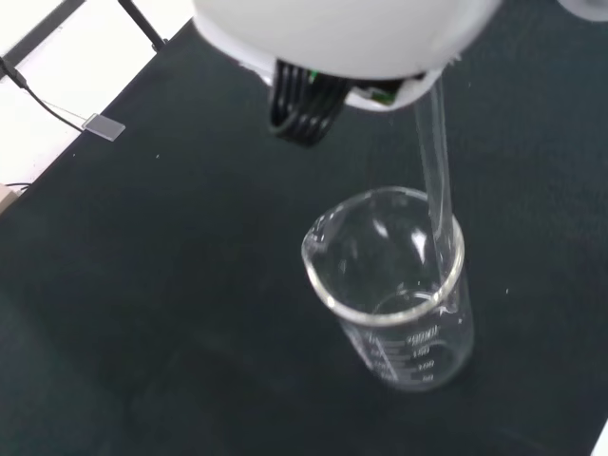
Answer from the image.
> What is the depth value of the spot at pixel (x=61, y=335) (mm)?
Looks like 406 mm.
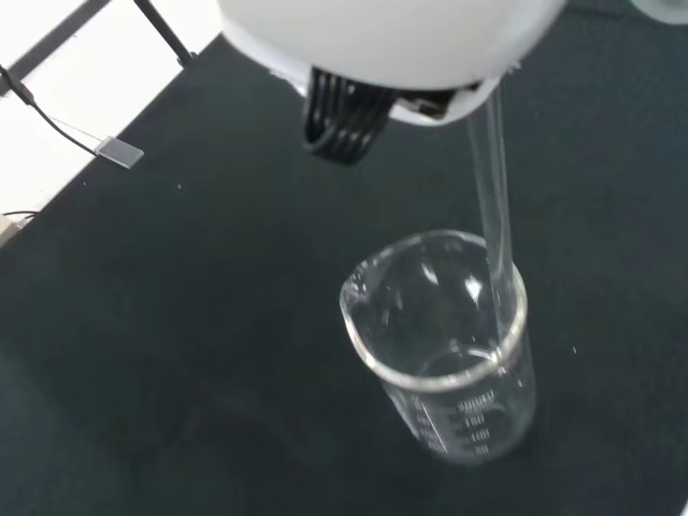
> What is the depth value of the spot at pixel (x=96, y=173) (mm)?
Looks like 516 mm.
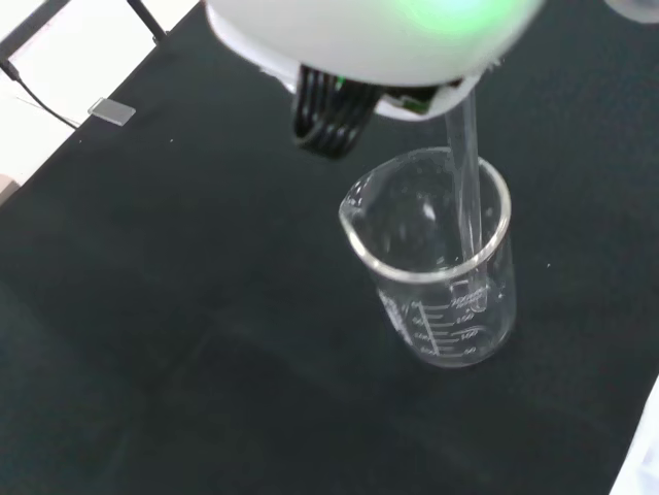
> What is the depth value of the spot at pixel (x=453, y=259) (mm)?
Looks like 333 mm.
